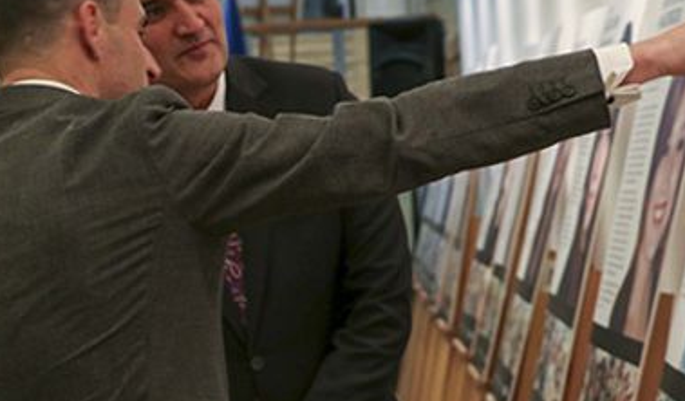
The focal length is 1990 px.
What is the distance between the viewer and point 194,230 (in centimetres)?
231

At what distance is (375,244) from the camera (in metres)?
3.35

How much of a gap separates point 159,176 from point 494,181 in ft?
21.5

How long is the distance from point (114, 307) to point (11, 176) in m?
0.20

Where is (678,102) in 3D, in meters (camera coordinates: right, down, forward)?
(0.64, -0.19, 3.85)

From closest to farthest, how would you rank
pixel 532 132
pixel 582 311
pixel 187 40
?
pixel 532 132, pixel 187 40, pixel 582 311

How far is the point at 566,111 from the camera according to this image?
222cm

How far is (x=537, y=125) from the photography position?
2.22 m

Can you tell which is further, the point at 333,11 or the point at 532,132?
the point at 333,11

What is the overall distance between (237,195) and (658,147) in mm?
1831

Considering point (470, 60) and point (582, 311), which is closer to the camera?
point (582, 311)

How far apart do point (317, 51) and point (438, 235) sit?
864cm

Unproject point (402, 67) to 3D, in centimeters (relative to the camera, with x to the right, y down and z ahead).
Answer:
(53, -120, 1794)

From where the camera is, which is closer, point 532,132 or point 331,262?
point 532,132

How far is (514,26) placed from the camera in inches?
398

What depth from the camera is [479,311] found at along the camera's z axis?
24.6ft

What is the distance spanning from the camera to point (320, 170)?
87.1 inches

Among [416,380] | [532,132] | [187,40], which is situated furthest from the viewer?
[416,380]

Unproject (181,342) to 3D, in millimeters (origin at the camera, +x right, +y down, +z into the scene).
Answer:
(-190, 167, 2336)

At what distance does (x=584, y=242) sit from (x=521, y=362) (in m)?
0.82

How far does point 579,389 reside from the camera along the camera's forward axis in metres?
4.42

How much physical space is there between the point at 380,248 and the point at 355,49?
15.2m

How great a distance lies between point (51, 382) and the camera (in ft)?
7.53
